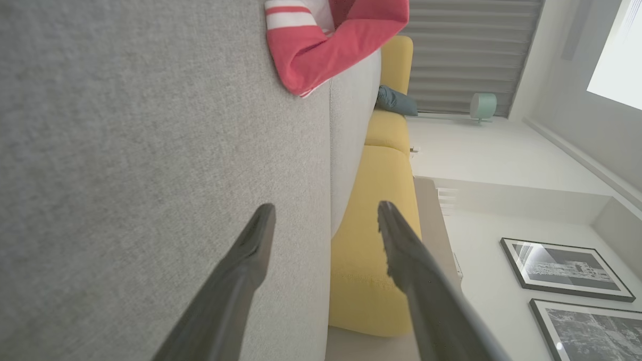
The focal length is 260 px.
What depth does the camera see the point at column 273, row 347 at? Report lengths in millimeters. 249 mm
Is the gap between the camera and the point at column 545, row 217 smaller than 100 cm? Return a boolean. False
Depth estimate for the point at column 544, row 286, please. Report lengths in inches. 55.4 in
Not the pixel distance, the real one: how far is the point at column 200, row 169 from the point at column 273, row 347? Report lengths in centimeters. 20.7 cm
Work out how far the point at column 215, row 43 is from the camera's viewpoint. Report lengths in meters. 0.133 m
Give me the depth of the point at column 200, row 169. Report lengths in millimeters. 134 mm
